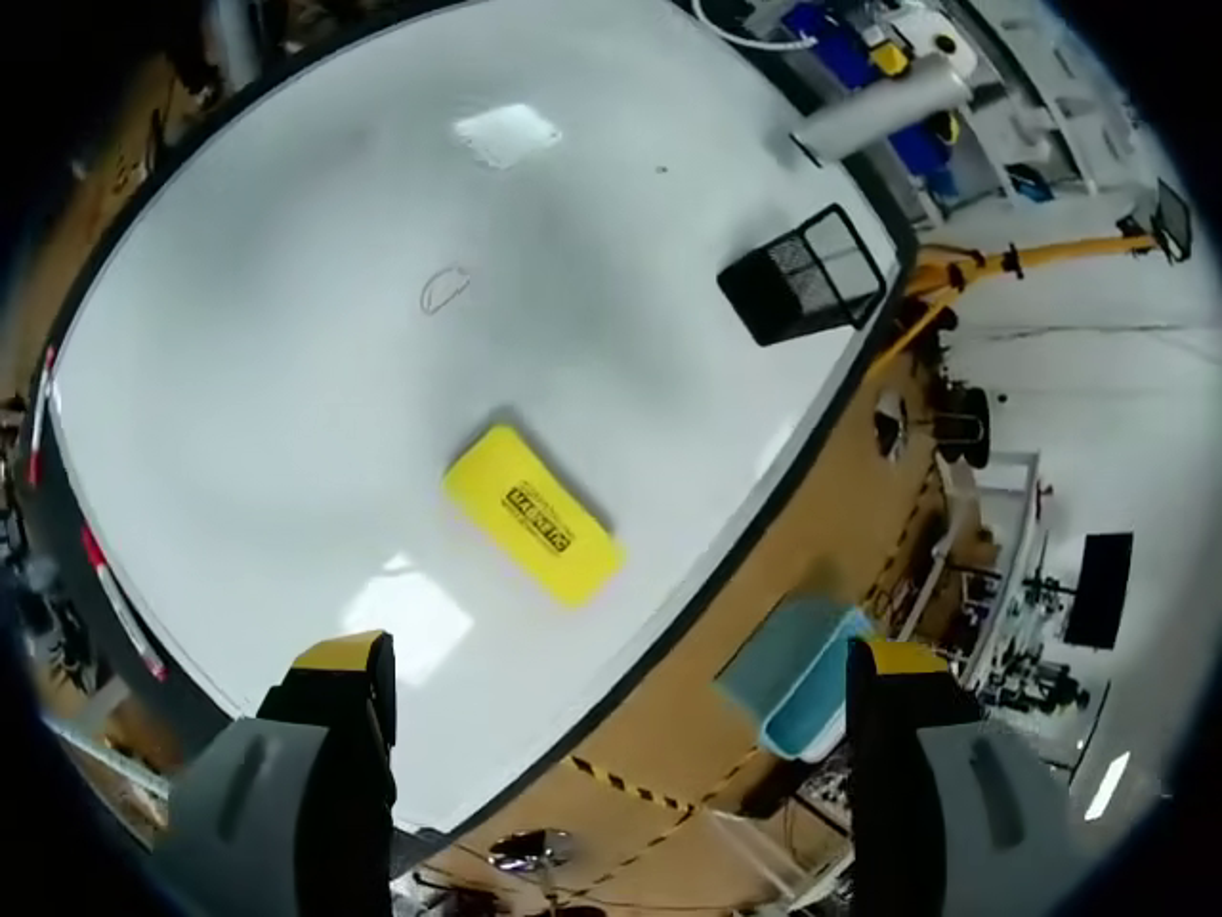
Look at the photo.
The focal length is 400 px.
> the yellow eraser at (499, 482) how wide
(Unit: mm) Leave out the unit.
48
